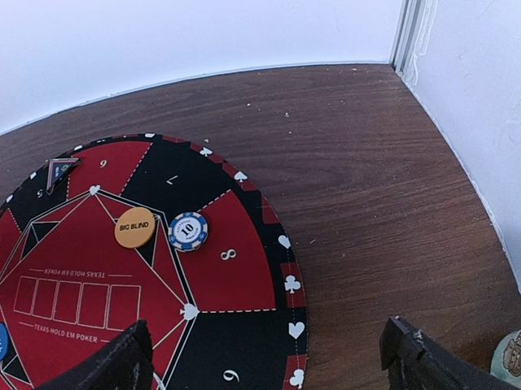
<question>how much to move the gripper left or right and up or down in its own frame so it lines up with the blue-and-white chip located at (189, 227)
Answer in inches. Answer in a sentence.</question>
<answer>To center the blue-and-white chip located at (189, 227) on the tool axis, the gripper moves 3.0 inches to the left and 1.9 inches down.</answer>
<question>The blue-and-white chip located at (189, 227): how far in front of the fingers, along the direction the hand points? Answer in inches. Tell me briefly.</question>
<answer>Looks like 6.4 inches.</answer>
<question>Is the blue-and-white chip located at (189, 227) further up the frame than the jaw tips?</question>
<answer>Yes.</answer>
